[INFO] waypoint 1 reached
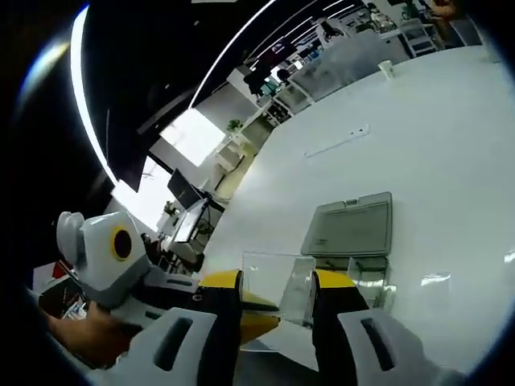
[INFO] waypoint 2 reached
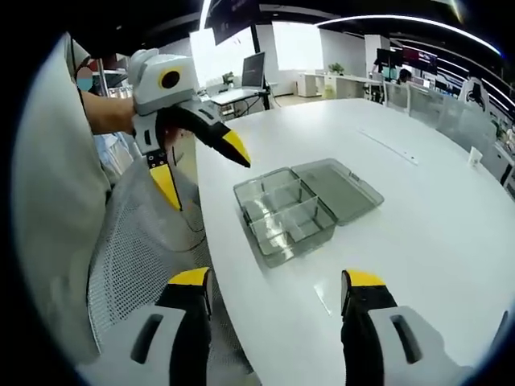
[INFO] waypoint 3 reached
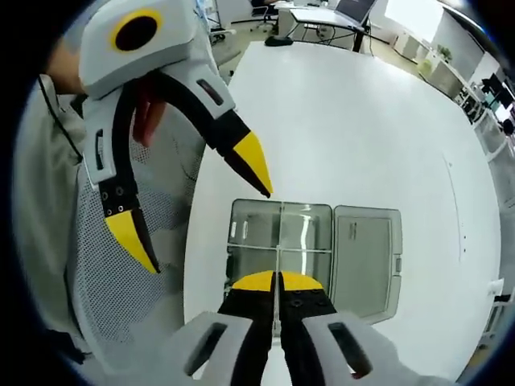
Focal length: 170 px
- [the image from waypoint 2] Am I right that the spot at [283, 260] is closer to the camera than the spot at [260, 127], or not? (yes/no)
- Yes
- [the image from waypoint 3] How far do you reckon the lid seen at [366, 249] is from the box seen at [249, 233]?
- It's about 16.4 cm.
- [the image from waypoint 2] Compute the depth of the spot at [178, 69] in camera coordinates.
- 12.4 cm from the camera.
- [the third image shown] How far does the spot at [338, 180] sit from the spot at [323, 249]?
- I'd say 11.0 cm.
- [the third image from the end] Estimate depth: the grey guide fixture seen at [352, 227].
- 27.7 cm, roughly.
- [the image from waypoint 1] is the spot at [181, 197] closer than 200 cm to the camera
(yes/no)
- Yes
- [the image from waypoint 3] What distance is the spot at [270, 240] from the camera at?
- I'd estimate 22.5 cm.
